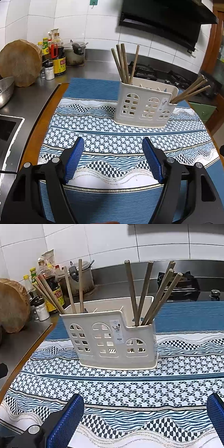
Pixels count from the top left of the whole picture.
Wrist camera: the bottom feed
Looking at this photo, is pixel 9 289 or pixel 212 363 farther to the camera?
pixel 9 289

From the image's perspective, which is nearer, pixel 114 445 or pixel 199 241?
pixel 114 445

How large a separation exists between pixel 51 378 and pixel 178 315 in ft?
1.37

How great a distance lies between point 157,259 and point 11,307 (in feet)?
2.92

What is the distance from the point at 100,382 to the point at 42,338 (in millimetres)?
400

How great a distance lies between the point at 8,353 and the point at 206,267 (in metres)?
1.19

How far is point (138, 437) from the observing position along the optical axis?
0.762ft

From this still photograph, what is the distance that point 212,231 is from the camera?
753mm

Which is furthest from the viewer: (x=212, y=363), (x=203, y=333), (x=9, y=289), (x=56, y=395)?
(x=9, y=289)

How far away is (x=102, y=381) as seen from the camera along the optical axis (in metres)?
0.36

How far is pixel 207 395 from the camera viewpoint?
25.7 centimetres

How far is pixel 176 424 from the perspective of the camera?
0.757 feet

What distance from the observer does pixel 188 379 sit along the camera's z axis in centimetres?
29.9

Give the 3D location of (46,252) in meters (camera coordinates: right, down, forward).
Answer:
(-0.487, -0.585, 1.016)

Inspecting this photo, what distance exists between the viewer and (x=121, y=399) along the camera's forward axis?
1.004 ft

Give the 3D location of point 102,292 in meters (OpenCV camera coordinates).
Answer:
(-0.061, -0.262, 0.981)

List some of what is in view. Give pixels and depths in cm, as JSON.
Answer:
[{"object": "patterned blue tablecloth", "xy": [144, 391], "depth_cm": 30.9}, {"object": "cream plastic utensil holder", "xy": [112, 340], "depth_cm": 33.2}]

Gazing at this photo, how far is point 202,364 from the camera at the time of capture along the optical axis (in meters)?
0.32
